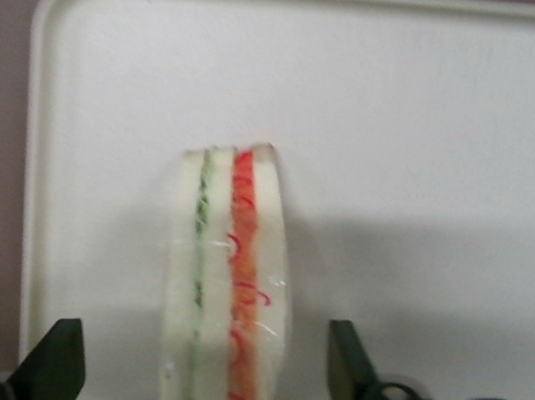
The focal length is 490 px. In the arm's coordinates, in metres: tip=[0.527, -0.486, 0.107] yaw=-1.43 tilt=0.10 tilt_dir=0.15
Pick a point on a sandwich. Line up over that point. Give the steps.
Sandwich: pixel (223, 309)
Where the gripper would land: (213, 310)
Offset right in the image ~ 0.004 m
Offset up in the image ~ -0.001 m
Image right, in the arm's axes = (cos(yaw), sin(yaw)) = (cos(-1.43), sin(-1.43)) = (0.140, -0.990)
Image up, in the arm's axes = (-sin(yaw), cos(yaw)) = (0.990, 0.140)
Move = offset right * image right + offset up * image up = 0.004 * (0.140, -0.990) + (-0.001) * (0.990, 0.140) = (0.000, -0.004) m
Target = tip + move = (0.527, -0.486) + (0.000, -0.004) = (0.527, -0.490) m
Distance to move = sqrt(0.000**2 + (-0.004)**2) = 0.004 m
Lined up before moving (within 0.02 m)? 0.004 < 0.02, so yes
